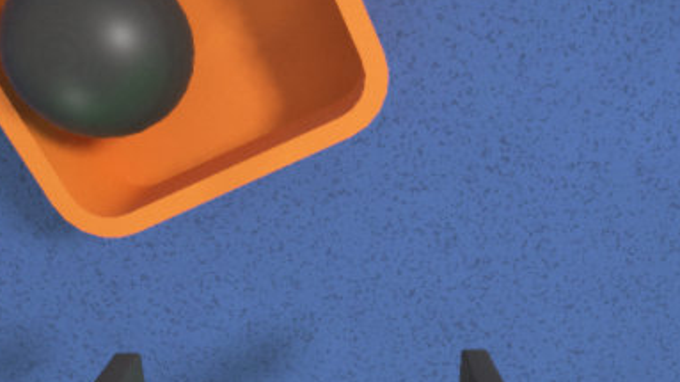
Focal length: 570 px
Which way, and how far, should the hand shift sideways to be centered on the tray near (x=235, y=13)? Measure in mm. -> 21 mm to the left.
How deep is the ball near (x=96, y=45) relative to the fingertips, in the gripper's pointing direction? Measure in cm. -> That'd be 0.9 cm.
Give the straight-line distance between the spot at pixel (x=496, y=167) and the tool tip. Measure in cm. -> My estimate: 9.0 cm.
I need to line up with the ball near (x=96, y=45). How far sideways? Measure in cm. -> Maybe 4.3 cm to the left.
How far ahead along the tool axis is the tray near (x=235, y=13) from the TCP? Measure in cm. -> The tray near (x=235, y=13) is 5.3 cm ahead.
